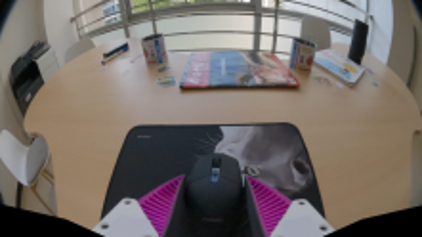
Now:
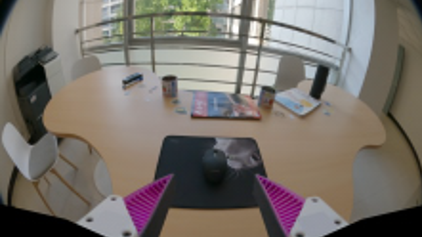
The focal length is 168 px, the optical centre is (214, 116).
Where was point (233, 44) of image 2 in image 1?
[246, 8]
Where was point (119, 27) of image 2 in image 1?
[115, 6]
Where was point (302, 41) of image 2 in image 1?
[321, 3]
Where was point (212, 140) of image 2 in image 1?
[215, 131]
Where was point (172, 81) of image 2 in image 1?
[156, 39]
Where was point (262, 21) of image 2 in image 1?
out of view
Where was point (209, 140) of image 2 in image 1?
[208, 131]
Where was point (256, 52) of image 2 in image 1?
[273, 15]
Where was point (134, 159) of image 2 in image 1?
[83, 171]
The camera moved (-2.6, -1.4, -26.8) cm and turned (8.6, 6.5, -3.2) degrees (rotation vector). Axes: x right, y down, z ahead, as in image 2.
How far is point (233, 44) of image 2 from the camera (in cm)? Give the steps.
In image 1: (246, 8)
Lens distortion: too large to triangulate
Depth ≈ 190.5 cm
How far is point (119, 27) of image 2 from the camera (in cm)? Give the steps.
In image 1: (115, 6)
Lens distortion: too large to triangulate
Depth ≈ 175.0 cm
